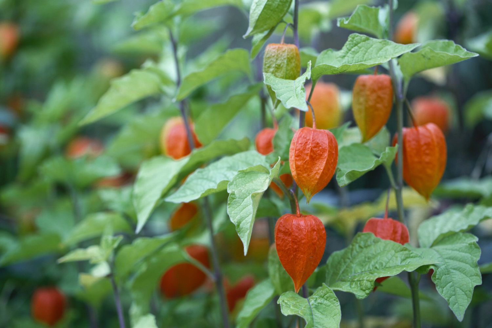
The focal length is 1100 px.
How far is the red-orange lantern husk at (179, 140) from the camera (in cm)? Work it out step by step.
Edges: (177, 116), (177, 159)
Physical size ≈ 3.9 cm
Apparent size = 159 - 116 = 43 px
Depth = focal length × physical size / apparent size = 1100 × 3.9 / 43 = 99.8 cm
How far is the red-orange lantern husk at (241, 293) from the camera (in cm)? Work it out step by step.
Edges: (253, 278), (228, 307)
Physical size ≈ 4.2 cm
Apparent size = √((253 - 228)² + (307 - 278)²) = 38 px
Depth = focal length × physical size / apparent size = 1100 × 4.2 / 38 = 121.6 cm
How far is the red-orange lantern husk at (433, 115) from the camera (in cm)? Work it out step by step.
Edges: (412, 113), (449, 113)
Physical size ≈ 5.2 cm
Apparent size = 449 - 412 = 37 px
Depth = focal length × physical size / apparent size = 1100 × 5.2 / 37 = 154.6 cm
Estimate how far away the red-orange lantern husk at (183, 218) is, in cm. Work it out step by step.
Edges: (195, 203), (170, 229)
Physical size ≈ 3.4 cm
Apparent size = √((195 - 170)² + (229 - 203)²) = 36 px
Depth = focal length × physical size / apparent size = 1100 × 3.4 / 36 = 103.9 cm
